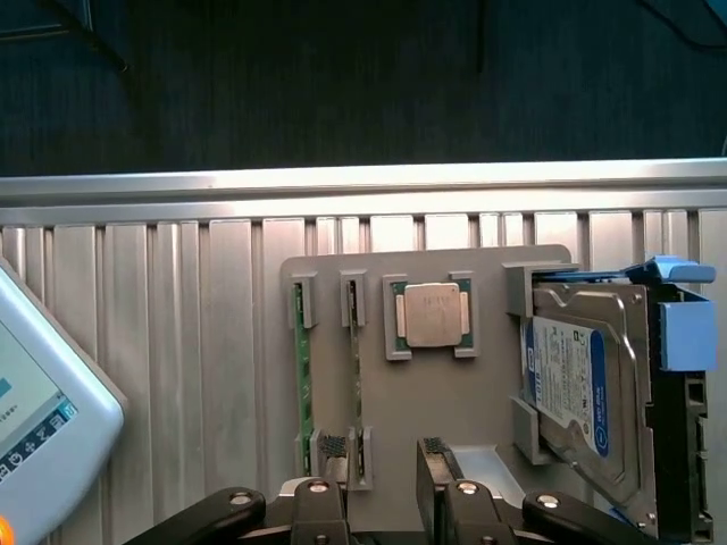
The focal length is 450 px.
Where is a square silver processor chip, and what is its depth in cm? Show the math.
Pixel: (433, 309)
Opposite edges: (431, 284), (434, 346)
Size in the image = √((434 - 431)² + (346 - 284)²) = 62 px
Actual size ≈ 4.3 cm
Distance = focal length × actual size / size in the image = 450 × 4.3 / 62 = 31.2 cm
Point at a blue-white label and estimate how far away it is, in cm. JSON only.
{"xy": [563, 352], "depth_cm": 24.3}
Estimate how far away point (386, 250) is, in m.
0.328
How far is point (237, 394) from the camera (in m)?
0.331
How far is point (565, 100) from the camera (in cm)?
120.0
